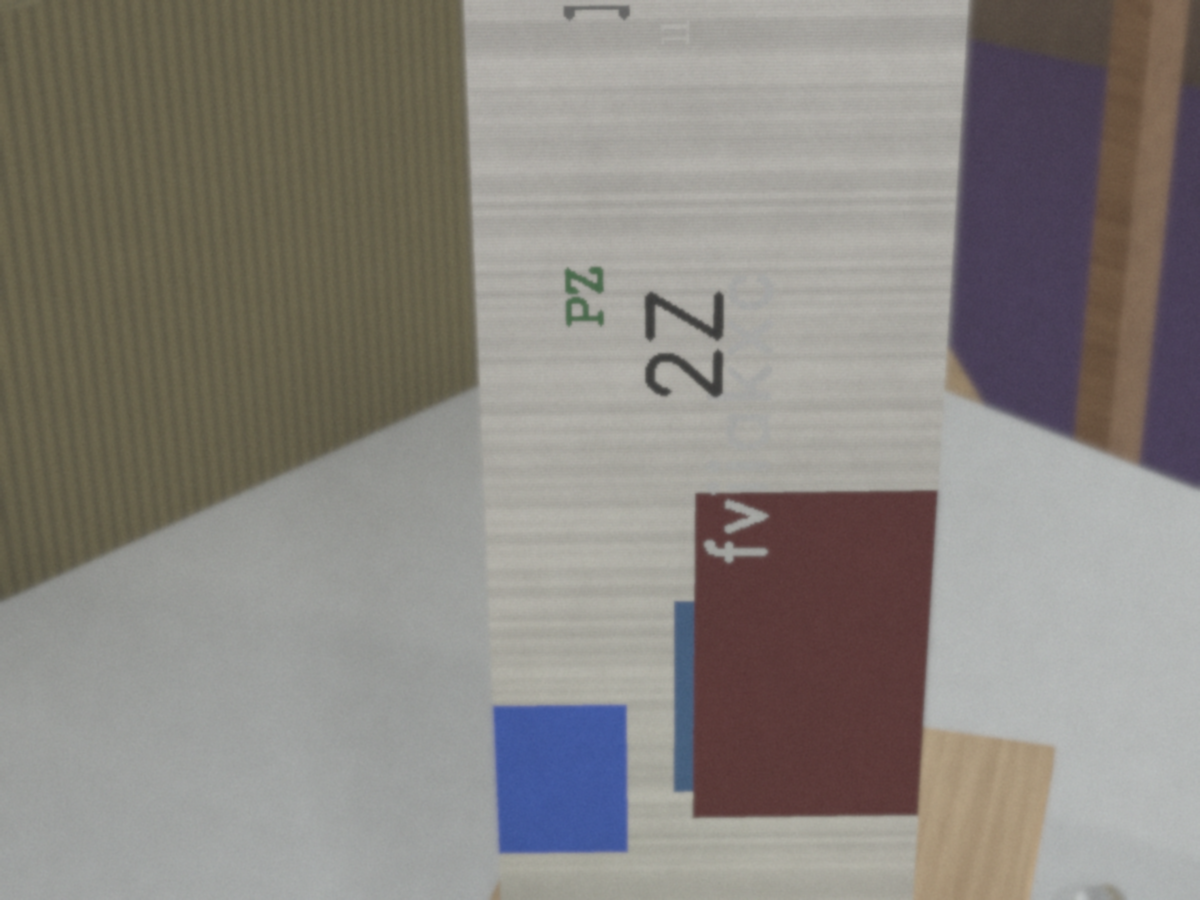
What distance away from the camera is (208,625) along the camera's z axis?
3.728 ft

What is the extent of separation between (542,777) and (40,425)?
76.6cm

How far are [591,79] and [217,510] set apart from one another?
0.899 metres

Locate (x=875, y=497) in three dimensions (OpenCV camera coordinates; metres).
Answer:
(0.045, 0.008, 0.392)

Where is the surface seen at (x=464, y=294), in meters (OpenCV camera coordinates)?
(-0.074, -0.085, 1.317)

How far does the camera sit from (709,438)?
0.387 metres

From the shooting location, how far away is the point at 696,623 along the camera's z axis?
404 mm

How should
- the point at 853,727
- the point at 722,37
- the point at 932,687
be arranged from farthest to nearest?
the point at 932,687 → the point at 853,727 → the point at 722,37

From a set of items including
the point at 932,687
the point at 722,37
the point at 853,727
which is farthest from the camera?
the point at 932,687

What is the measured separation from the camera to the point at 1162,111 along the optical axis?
85.02 inches

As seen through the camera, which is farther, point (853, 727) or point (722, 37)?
point (853, 727)

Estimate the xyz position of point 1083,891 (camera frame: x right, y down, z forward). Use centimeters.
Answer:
(18.4, 16.8, 91.8)

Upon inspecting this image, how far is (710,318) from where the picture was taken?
1.237 feet

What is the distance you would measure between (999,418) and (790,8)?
3.198ft

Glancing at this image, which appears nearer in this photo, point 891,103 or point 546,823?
point 891,103

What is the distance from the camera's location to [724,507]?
39.3 centimetres

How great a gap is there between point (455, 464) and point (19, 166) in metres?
0.297

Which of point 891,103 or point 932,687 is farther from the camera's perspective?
point 932,687

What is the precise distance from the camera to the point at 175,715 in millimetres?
1072

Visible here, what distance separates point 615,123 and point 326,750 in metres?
0.719

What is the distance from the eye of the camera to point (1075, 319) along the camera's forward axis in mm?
3595

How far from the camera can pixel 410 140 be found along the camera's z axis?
1.249 m

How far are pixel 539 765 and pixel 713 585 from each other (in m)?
0.047
